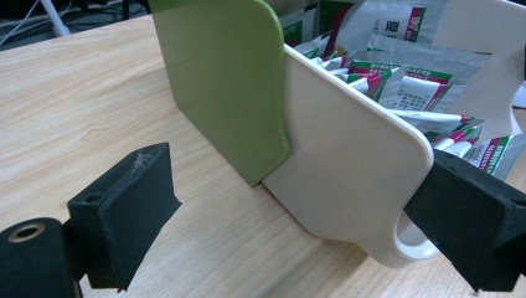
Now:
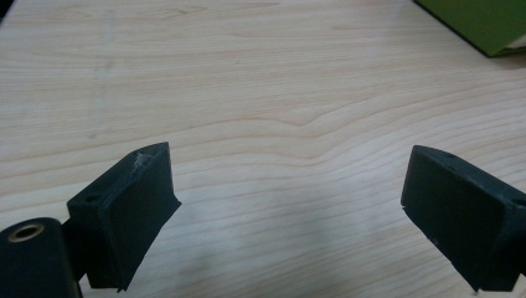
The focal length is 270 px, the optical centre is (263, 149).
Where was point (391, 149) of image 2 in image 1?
out of view
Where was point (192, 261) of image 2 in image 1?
out of view
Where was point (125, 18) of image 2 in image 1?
out of view
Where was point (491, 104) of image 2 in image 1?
[247, 281]
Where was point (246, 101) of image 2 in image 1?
out of view
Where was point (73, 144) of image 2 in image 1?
out of view
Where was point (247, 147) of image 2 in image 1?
out of view
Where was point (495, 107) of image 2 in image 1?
[251, 284]
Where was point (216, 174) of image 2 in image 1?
out of view
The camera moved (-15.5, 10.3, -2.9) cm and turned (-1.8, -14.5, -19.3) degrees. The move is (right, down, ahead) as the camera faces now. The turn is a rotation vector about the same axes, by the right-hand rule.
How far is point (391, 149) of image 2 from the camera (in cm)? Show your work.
In image 1: out of view, so can't triangulate
Depth by eye ~ 15.8 cm
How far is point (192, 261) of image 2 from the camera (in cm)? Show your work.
In image 1: out of view, so can't triangulate
Depth by eye ~ 11.4 cm
